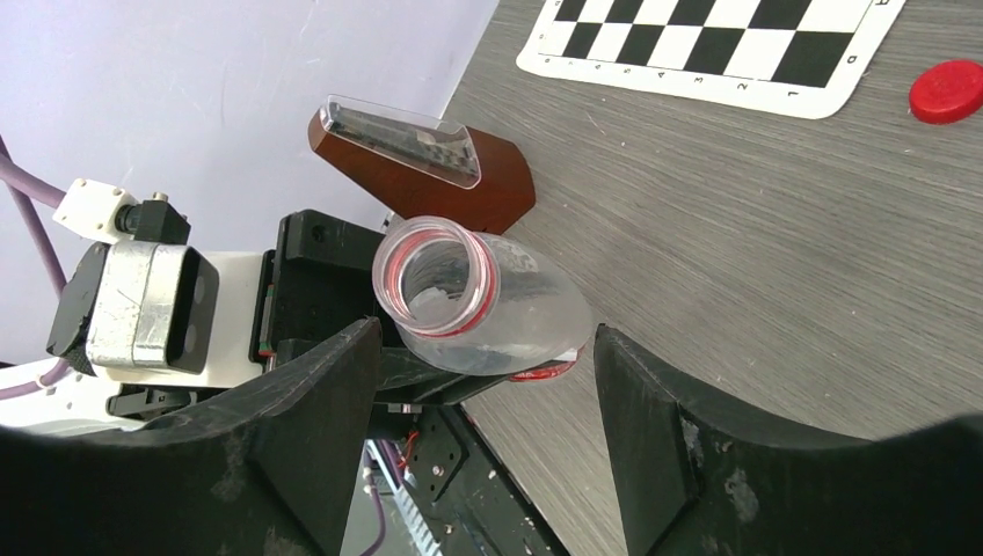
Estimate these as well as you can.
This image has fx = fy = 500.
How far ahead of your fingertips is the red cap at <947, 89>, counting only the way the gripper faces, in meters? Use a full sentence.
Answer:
The fingertips would draw level with the red cap at <947, 89> after a forward move of 0.163 m.
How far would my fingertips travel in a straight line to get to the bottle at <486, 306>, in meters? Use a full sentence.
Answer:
From the fingertips, the distance to the bottle at <486, 306> comes to 0.013 m.
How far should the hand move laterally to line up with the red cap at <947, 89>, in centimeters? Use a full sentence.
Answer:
Measured sideways from the fingers, the position of the red cap at <947, 89> is 24.2 cm right.
